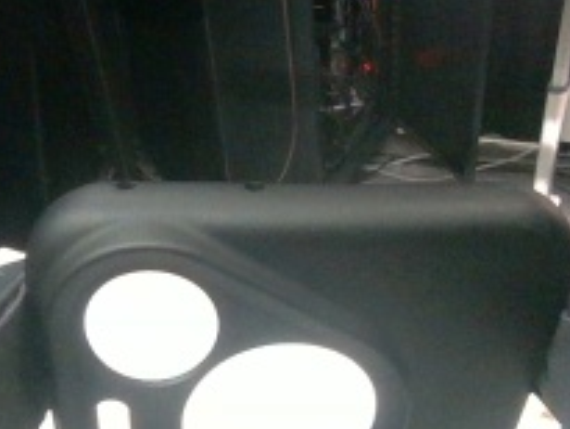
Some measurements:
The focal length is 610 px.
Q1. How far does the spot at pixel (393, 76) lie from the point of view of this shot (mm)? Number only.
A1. 2123

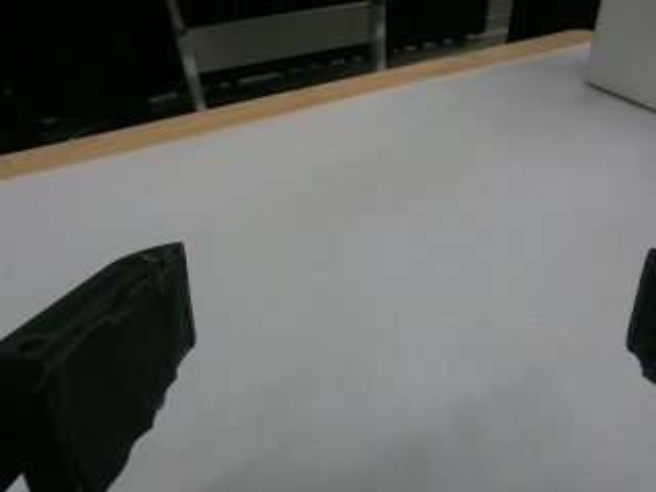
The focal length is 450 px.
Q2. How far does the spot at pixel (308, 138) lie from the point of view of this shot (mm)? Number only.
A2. 374

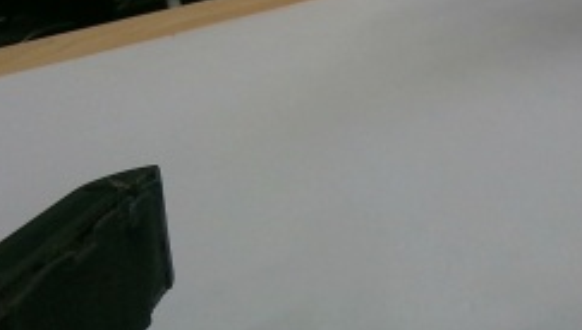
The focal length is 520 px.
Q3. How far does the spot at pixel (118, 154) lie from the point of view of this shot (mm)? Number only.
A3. 292

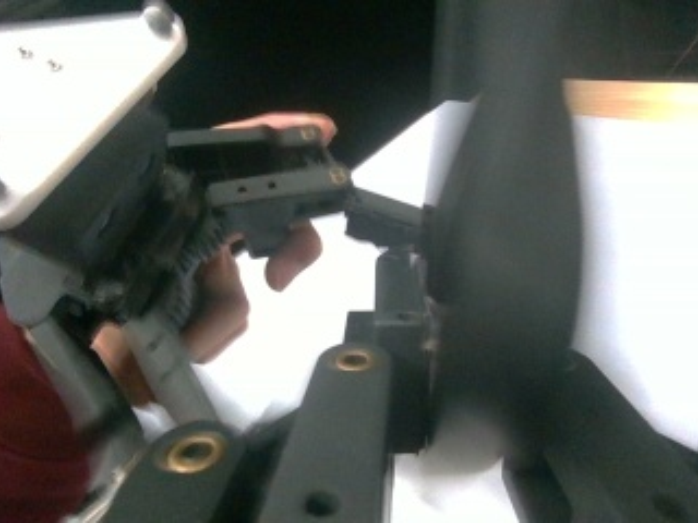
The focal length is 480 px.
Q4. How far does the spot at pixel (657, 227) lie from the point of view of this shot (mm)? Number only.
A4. 306

